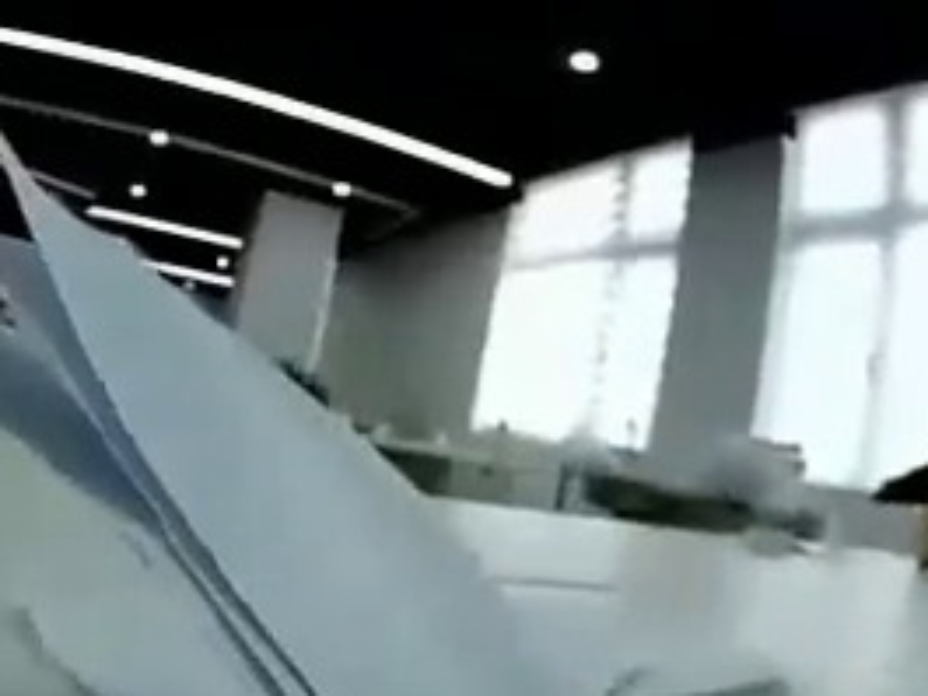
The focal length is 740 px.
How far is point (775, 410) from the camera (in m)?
3.02
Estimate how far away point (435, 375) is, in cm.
566.1
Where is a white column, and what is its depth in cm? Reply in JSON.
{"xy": [288, 267], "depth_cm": 596.6}
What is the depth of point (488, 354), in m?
5.08
